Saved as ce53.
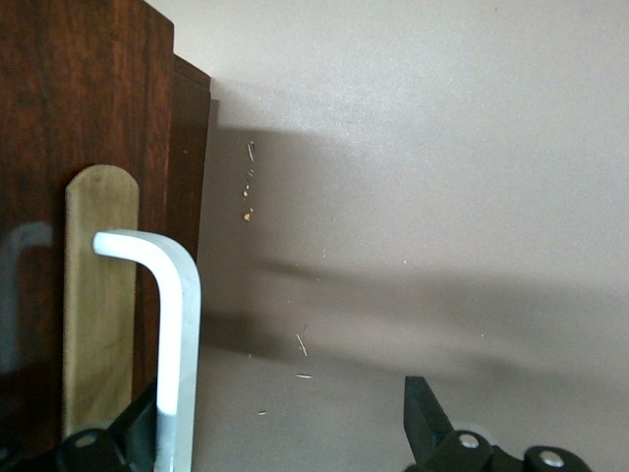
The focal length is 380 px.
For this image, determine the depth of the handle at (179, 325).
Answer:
4.6 inches
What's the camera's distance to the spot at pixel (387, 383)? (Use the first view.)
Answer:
10.5 inches
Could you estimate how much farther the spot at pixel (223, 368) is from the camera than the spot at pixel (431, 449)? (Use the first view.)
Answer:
7.2 inches
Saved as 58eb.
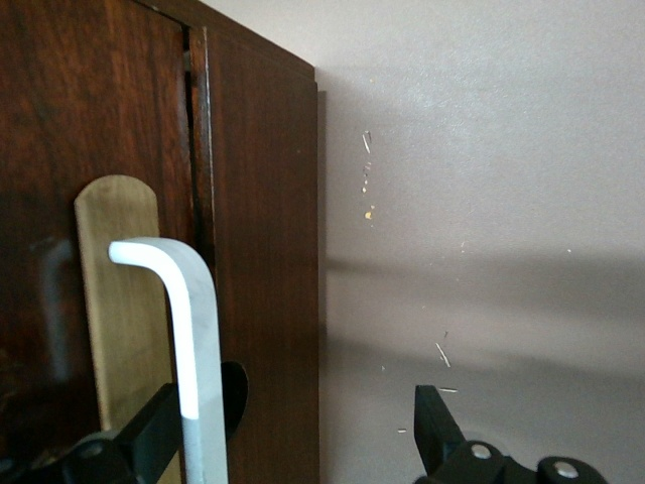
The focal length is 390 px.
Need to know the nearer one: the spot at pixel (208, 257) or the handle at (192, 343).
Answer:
the handle at (192, 343)
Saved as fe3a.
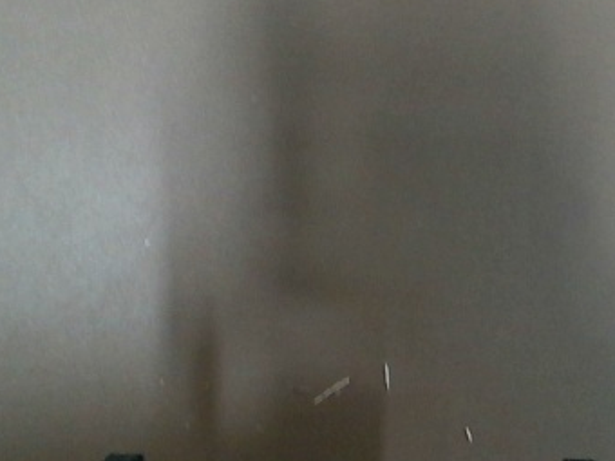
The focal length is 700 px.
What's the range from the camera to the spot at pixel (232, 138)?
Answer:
11.1 inches
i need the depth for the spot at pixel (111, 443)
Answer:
11.4 inches
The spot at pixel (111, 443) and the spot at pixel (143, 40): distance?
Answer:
6.2 inches
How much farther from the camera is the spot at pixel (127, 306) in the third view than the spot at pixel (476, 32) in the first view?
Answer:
2.3 inches
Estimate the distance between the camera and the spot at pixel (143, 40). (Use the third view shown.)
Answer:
10.7 inches
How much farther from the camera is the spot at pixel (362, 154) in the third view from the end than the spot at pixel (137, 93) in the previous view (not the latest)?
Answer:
4.7 inches
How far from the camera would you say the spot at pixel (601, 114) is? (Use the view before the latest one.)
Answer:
7.6 inches
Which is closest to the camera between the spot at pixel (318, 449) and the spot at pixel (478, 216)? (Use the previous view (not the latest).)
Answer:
the spot at pixel (478, 216)
